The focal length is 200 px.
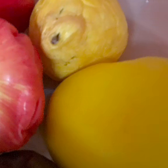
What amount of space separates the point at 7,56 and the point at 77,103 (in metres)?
0.04

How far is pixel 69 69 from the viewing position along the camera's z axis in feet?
0.35

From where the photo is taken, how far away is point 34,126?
0.09m

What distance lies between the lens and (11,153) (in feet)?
0.28

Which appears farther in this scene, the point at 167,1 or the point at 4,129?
the point at 167,1

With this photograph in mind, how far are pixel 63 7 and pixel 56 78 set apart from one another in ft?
0.11

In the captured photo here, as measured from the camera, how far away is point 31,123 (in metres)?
0.09

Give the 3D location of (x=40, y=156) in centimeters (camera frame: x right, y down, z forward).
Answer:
(-2.0, 3.1, 8.9)

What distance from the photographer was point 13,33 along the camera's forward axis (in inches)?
3.40

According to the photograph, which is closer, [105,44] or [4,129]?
[4,129]

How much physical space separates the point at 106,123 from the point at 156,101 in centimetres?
2.0

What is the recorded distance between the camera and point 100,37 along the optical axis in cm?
10.6

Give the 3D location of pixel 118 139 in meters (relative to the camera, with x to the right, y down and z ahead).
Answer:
(0.012, 0.021, 0.088)

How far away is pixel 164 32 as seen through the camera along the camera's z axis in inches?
5.58

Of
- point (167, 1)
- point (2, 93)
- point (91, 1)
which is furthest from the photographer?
point (167, 1)

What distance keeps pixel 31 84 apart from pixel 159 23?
0.09 m

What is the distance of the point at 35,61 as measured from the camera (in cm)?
8.9
